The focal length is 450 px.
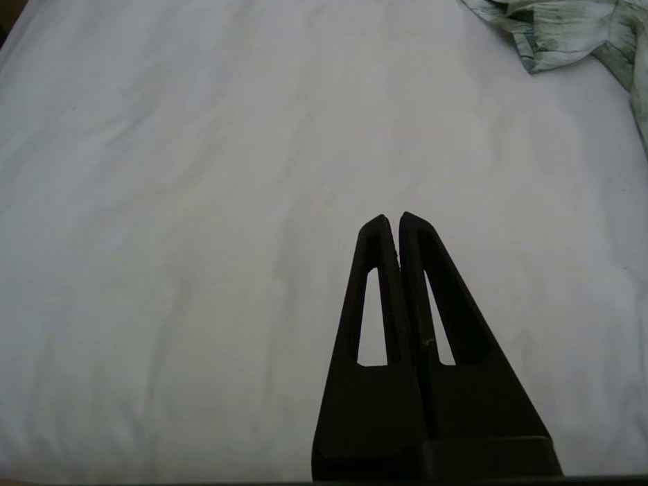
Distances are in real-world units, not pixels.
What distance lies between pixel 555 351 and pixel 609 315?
36mm

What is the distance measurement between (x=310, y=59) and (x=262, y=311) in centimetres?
21.5

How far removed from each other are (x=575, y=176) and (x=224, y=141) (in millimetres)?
243

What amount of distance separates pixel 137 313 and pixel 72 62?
258 mm

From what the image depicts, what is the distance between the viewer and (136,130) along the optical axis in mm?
358

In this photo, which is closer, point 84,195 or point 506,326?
point 506,326

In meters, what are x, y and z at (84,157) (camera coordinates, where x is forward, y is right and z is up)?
(0.354, -0.180, 0.064)

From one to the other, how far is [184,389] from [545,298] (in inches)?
8.32

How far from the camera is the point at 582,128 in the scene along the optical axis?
0.959 feet

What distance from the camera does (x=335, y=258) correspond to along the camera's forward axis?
27.8 cm

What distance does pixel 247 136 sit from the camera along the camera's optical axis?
338 millimetres

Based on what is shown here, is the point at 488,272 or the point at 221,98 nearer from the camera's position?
the point at 488,272

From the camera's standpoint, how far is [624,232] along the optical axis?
24.9cm

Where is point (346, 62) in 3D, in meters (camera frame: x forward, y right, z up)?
(0.361, 0.019, 0.145)

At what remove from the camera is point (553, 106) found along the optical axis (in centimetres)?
30.7

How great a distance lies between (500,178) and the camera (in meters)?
0.28

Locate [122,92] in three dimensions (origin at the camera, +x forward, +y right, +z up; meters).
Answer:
(0.382, -0.165, 0.123)

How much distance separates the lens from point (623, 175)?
0.874ft

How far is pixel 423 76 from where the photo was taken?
341mm

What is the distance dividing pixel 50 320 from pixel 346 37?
11.96 inches
